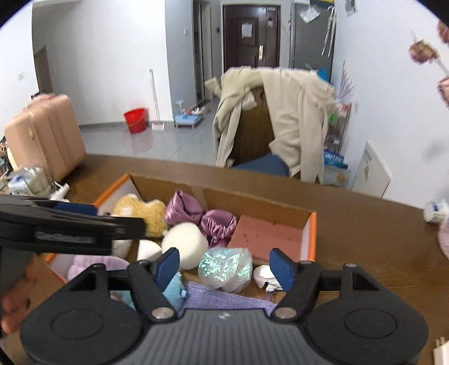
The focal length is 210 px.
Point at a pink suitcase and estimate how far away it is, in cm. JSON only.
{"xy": [53, 143], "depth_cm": 39.2}
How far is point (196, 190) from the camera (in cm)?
32.9
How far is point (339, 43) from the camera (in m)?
1.545
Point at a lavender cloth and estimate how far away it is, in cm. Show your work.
Pixel: (217, 225)
Edges: (167, 204), (231, 235)
Span in the image = √((231 - 167)² + (235 - 204)²) = 71 px
Real span ≈ 10.5 cm
Distance = focal length · real span / span in the image = 210 · 10.5 / 71 = 31.1 cm
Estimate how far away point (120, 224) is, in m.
0.139
